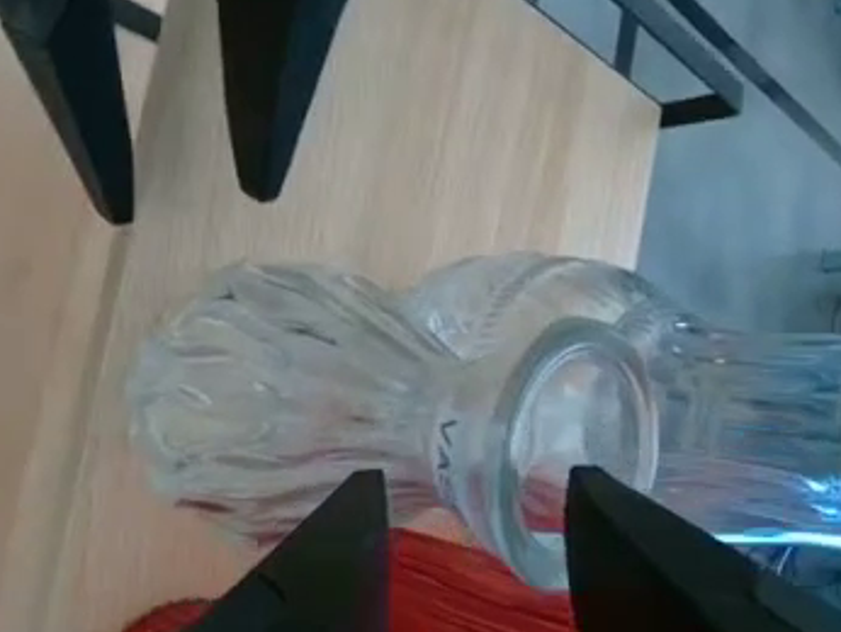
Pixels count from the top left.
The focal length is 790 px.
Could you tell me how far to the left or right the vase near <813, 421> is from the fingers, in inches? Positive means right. +2.6
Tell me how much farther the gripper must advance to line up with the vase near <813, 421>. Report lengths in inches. 1.3
